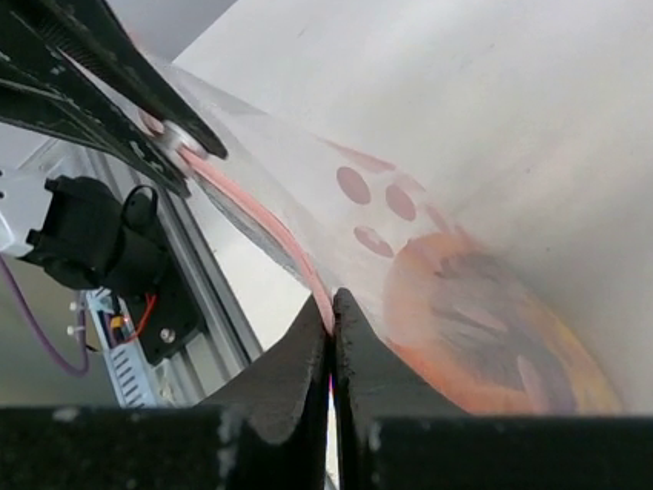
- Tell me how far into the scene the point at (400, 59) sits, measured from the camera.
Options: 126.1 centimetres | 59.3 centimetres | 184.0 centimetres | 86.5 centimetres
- 59.3 centimetres
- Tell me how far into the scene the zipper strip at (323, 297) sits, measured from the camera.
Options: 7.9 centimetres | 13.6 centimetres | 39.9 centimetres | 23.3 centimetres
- 13.6 centimetres
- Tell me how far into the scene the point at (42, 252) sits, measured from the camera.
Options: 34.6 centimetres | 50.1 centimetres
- 50.1 centimetres
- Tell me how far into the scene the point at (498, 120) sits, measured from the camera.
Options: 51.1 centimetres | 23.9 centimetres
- 51.1 centimetres
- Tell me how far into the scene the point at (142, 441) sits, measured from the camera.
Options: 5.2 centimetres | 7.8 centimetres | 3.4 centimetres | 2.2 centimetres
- 3.4 centimetres
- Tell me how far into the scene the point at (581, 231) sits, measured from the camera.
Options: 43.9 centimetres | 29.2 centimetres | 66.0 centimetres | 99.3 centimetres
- 43.9 centimetres
